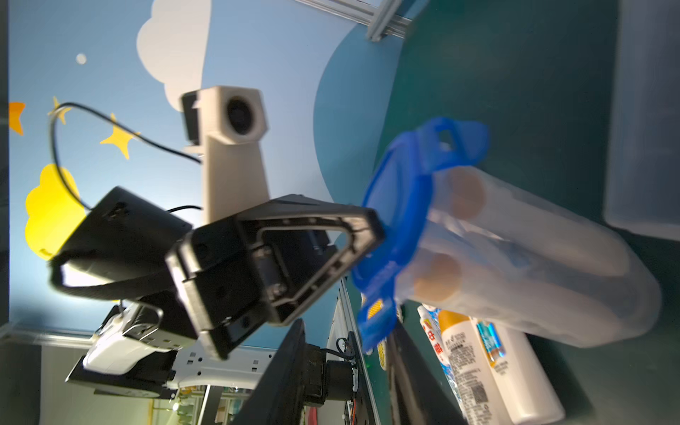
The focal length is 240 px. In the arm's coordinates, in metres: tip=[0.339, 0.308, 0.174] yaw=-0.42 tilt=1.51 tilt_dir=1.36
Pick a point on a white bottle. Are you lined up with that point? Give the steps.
White bottle: pixel (480, 396)
Where the gripper would land if lowered straight down: (641, 380)
Error right in the image: about -0.091 m
Error up in the image: about 0.012 m (measured in the arm's xy plane; from this camera angle, the point appears below the landing spot)
Image right, in the arm's axes = (cos(yaw), sin(yaw)) = (cos(-0.42), sin(-0.42)) = (0.913, -0.408)
Image up, in the arm's axes = (-sin(yaw), cos(yaw)) = (0.408, 0.913)
Move = error right * image right + error up * image up = -0.091 * (0.913, -0.408) + 0.012 * (0.408, 0.913) = (-0.078, 0.048) m
Target = tip + move = (0.339, 0.308) + (-0.078, 0.048) = (0.261, 0.356) m
Distance to move = sqrt((-0.078)^2 + 0.048^2) = 0.092 m
Lined up (within 0.02 m)? 0.092 >= 0.02, so no
